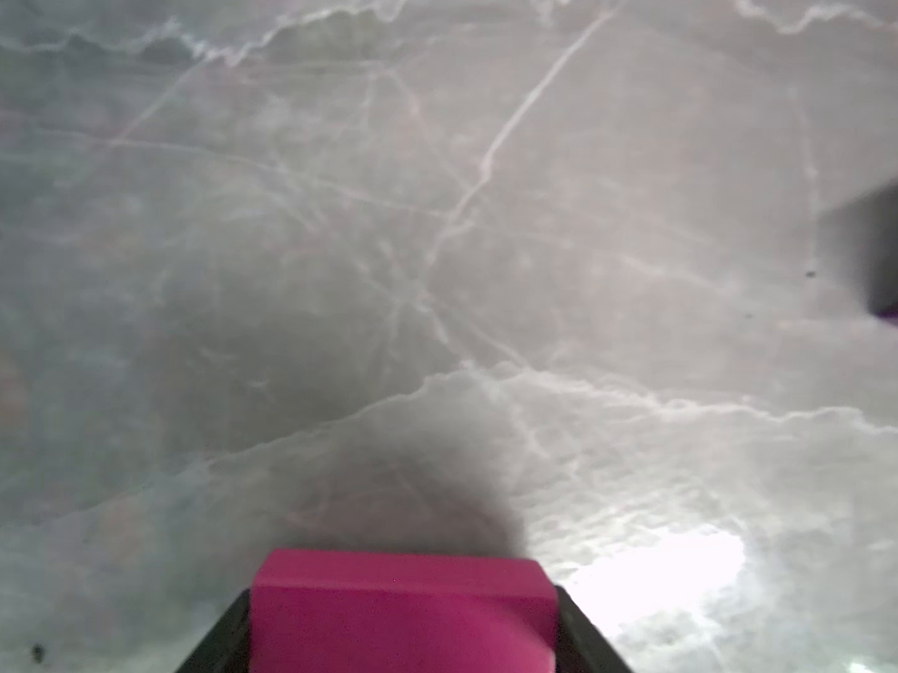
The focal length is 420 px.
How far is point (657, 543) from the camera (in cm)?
10.4
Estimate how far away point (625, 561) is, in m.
0.104
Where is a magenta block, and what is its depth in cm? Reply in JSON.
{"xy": [392, 642], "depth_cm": 7.8}
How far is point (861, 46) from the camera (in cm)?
9.7
